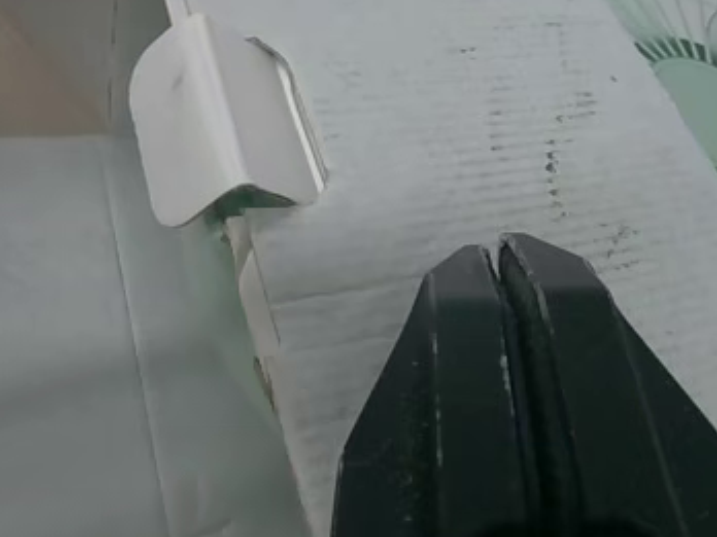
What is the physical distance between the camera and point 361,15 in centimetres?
13.3

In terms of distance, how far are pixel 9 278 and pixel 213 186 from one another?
0.100m

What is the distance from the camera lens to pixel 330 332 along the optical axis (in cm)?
10.1

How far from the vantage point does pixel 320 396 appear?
97mm

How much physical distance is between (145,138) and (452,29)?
0.056m

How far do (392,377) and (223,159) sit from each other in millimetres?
41

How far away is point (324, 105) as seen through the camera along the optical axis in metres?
0.121

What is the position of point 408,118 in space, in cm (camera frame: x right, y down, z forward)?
(0.8, -2.3, 12.3)

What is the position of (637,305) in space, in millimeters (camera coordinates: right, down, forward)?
(40, 5, 114)

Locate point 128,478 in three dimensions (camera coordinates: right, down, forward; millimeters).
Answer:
(-44, 40, 165)

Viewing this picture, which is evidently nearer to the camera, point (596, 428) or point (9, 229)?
point (596, 428)

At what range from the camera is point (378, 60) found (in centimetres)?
12.8

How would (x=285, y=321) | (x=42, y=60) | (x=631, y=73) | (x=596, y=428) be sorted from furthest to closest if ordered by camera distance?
(x=42, y=60) > (x=631, y=73) > (x=285, y=321) > (x=596, y=428)

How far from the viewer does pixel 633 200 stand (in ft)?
0.407

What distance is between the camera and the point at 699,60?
160 mm

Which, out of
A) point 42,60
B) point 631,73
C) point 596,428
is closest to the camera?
point 596,428

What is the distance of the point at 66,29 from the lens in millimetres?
205

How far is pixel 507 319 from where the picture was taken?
0.077 meters

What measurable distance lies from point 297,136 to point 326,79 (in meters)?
0.013

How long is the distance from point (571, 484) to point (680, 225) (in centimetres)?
7.5

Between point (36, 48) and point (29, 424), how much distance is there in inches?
4.26

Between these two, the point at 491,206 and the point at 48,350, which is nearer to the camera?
the point at 491,206

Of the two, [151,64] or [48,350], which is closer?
[151,64]
